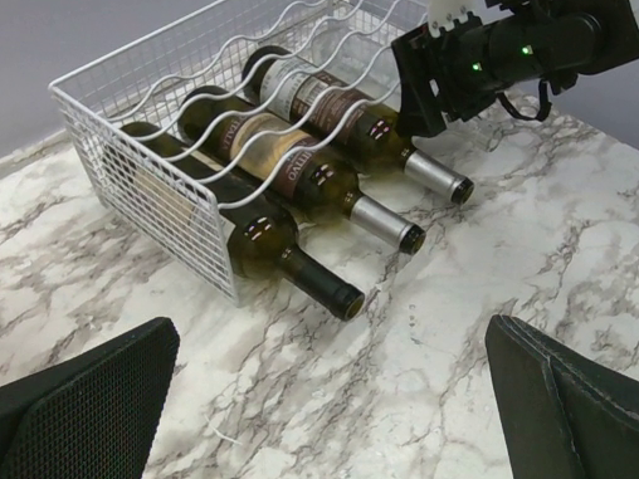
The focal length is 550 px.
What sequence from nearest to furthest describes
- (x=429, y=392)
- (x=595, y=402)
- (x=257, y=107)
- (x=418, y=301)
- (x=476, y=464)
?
(x=595, y=402), (x=476, y=464), (x=429, y=392), (x=418, y=301), (x=257, y=107)

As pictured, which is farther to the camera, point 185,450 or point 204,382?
point 204,382

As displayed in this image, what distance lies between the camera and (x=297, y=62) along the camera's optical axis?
614 mm

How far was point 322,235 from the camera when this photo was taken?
0.56 m

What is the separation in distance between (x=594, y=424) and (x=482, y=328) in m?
0.42

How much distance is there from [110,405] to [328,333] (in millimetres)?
383

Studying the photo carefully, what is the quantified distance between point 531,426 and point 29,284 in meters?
0.52

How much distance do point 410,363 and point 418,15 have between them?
1.886 feet

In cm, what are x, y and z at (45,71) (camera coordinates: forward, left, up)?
(63.2, 30.4, 18.7)

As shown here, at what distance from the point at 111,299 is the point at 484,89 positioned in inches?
15.54

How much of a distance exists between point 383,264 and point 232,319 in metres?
0.15

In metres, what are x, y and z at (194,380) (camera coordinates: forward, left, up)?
(0.459, 0.104, -0.118)

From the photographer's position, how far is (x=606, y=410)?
8.0 centimetres

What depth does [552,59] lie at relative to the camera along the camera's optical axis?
0.40 metres

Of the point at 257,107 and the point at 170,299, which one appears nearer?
the point at 170,299

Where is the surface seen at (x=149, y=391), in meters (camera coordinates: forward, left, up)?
(0.129, 0.040, -0.036)

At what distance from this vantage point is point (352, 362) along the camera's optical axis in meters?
0.47

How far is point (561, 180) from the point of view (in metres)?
0.61

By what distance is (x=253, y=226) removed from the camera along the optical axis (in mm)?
469

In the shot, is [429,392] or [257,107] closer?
[429,392]

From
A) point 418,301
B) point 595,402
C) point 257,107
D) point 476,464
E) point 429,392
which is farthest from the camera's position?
point 257,107

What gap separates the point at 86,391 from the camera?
99 millimetres

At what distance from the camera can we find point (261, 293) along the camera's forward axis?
1.687ft
